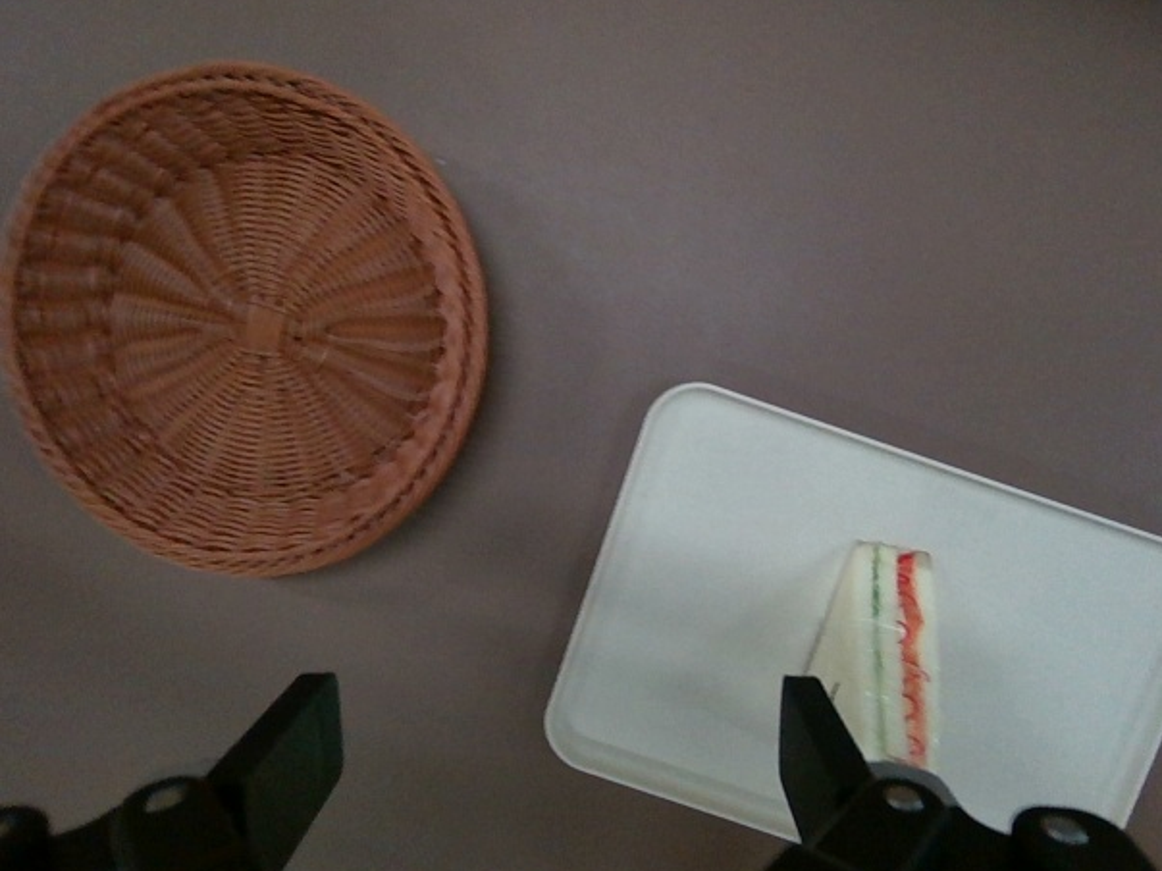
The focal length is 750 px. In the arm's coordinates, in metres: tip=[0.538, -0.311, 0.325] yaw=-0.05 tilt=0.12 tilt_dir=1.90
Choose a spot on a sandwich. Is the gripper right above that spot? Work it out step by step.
Sandwich: at (891, 640)
Where the gripper would land: (623, 500)
Gap right in the picture ≈ 0.156 m
Gap up in the picture ≈ -0.078 m
Picture right, in the arm's axes = (cos(yaw), sin(yaw)) = (cos(-0.05), sin(-0.05)) = (0.999, -0.050)
Picture up, in the arm's axes = (-sin(yaw), cos(yaw)) = (0.050, 0.999)
Move = gap right × picture right + gap up × picture up = 0.156 × (0.999, -0.050) + (-0.078) × (0.050, 0.999) = (0.152, -0.086) m
New position = tip + move = (0.538, -0.311) + (0.152, -0.086) = (0.690, -0.397) m
Distance to move = √(0.152² + (-0.086)²) = 0.175 m
Lined up (within 0.02 m)? 0.175 ≥ 0.02, so no
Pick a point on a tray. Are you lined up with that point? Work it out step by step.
Tray: at (713, 554)
Where the gripper would land: (623, 500)
Gap right in the picture ≈ 0.058 m
Gap up in the picture ≈ -0.036 m
Picture right, in the arm's axes = (cos(yaw), sin(yaw)) = (cos(-0.05), sin(-0.05)) = (0.999, -0.050)
Picture up, in the arm's axes = (-sin(yaw), cos(yaw)) = (0.050, 0.999)
Move = gap right × picture right + gap up × picture up = 0.058 × (0.999, -0.050) + (-0.036) × (0.050, 0.999) = (0.056, -0.039) m
New position = tip + move = (0.538, -0.311) + (0.056, -0.039) = (0.594, -0.350) m
Distance to move = √(0.056² + (-0.039)²) = 0.068 m
Lined up (within 0.02 m)? 0.068 ≥ 0.02, so no
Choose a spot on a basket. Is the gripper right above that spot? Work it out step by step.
Basket: at (241, 318)
Where the gripper would land: (623, 500)
Gap right in the picture ≈ -0.238 m
Gap up in the picture ≈ 0.118 m
Picture right, in the arm's axes = (cos(yaw), sin(yaw)) = (cos(-0.05), sin(-0.05)) = (0.999, -0.050)
Picture up, in the arm's axes = (-sin(yaw), cos(yaw)) = (0.050, 0.999)
Move = gap right × picture right + gap up × picture up = -0.238 × (0.999, -0.050) + 0.118 × (0.050, 0.999) = (-0.232, 0.130) m
New position = tip + move = (0.538, -0.311) + (-0.232, 0.130) = (0.306, -0.181) m
Distance to move = √((-0.232)² + 0.130²) = 0.266 m
Lined up (within 0.02 m)? 0.266 ≥ 0.02, so no
